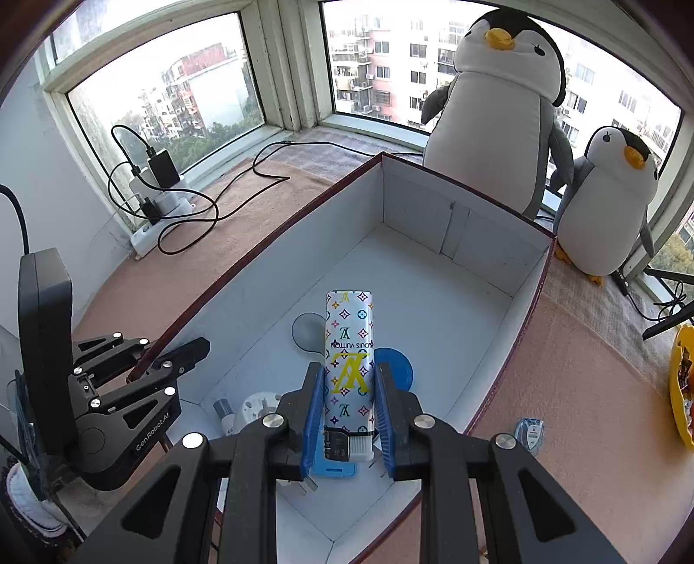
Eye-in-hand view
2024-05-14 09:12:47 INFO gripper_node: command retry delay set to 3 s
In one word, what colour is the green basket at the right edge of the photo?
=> Yellow
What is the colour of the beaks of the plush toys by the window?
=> Yellow-orange
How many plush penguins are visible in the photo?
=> Two penguins
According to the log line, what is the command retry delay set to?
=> The command retry delay is set to 3 s.
I'm wondering how far the box at (x=499, y=313) is from the big penguin at (x=499, y=117). Measure in millimeters. A rough figure will do.
=> 220
